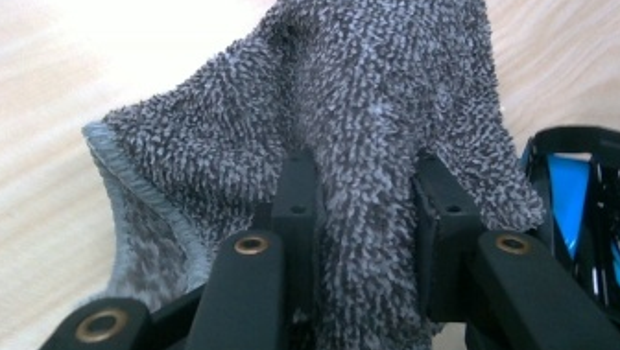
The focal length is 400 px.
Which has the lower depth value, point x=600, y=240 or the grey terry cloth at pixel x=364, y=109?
The grey terry cloth at pixel x=364, y=109
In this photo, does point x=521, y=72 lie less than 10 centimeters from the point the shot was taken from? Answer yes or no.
No
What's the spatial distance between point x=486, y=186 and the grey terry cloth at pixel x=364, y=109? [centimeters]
3.8 centimeters
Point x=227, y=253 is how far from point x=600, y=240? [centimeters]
10.6 centimeters
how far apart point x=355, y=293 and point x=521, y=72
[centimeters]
15.6 centimeters
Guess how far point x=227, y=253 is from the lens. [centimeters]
6.8 centimeters
